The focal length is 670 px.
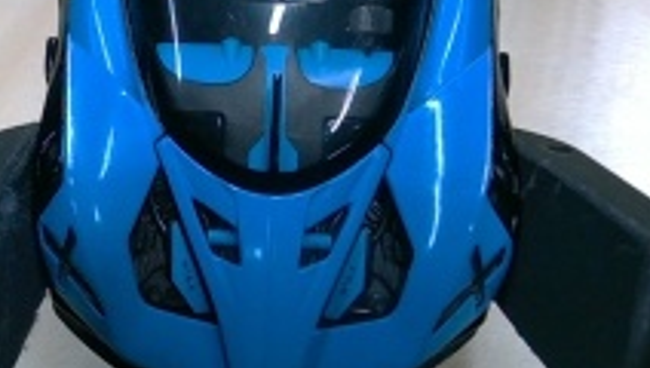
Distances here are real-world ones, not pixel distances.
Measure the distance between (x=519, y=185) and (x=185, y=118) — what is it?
0.04 meters

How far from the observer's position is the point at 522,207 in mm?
89

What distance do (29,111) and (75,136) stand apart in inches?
3.80

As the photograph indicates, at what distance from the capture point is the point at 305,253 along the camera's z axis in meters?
0.08

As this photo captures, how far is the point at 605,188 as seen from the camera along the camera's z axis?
0.08m

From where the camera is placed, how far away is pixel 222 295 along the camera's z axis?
0.262 feet

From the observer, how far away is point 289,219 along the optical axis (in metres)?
0.08

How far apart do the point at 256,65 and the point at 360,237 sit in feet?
0.08

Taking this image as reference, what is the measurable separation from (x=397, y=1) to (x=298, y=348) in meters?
0.04

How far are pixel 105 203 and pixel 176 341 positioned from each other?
1.9 cm

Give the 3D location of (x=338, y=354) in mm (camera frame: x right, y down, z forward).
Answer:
(1, 20, 83)

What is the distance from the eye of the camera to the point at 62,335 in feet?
0.47

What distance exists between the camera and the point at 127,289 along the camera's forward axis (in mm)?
79

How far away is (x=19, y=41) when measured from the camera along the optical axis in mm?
169

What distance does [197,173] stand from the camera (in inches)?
3.08

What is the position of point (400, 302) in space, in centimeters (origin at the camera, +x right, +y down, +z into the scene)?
(0.8, 1.4, 8.3)

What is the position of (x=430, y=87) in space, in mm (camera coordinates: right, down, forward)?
(12, -12, 83)
